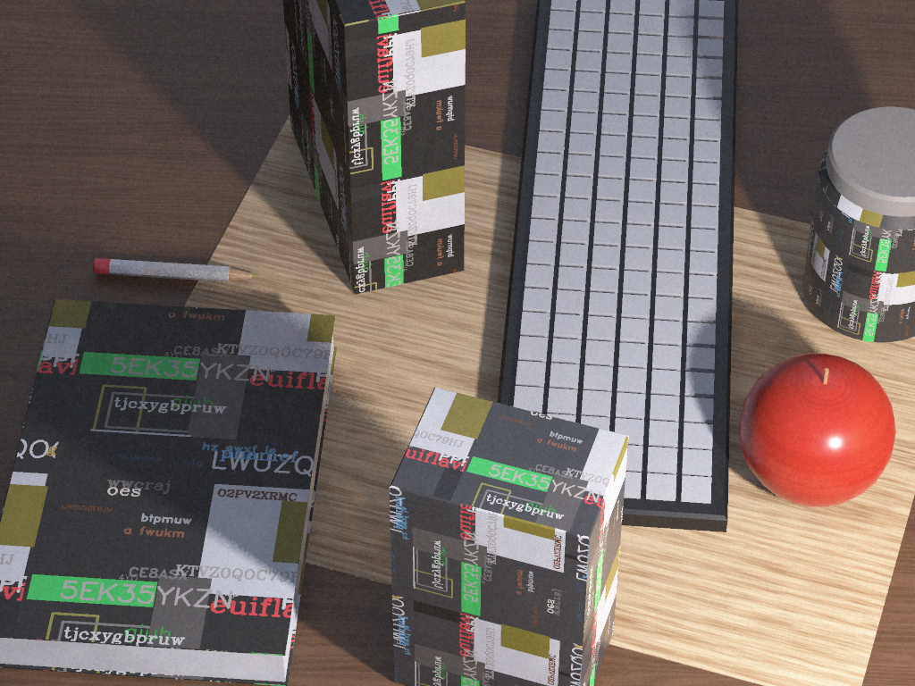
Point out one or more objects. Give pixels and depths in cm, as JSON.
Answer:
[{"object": "pencil", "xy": [169, 270], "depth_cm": 154.7}]

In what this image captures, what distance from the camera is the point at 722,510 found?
141.9 cm

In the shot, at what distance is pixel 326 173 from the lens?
5.080 feet

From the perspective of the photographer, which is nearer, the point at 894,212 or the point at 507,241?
the point at 894,212

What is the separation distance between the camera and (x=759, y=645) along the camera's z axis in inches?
54.16

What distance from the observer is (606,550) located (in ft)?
4.208

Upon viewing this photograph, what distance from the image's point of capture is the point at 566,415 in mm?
1460

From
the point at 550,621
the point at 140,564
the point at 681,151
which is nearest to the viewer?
the point at 550,621

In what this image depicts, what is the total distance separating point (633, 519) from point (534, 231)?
0.216 metres

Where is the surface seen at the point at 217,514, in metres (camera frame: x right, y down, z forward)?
(-0.128, 0.091, 1.398)

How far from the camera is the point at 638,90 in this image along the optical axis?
1640mm

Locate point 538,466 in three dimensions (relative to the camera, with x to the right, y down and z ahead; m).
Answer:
(0.038, 0.059, 1.249)

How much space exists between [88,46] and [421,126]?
32.6cm

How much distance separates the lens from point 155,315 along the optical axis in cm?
149.5

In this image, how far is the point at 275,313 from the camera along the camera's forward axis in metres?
1.496

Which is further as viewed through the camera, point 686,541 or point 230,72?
point 230,72

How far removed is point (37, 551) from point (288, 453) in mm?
145

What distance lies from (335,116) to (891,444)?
0.358m
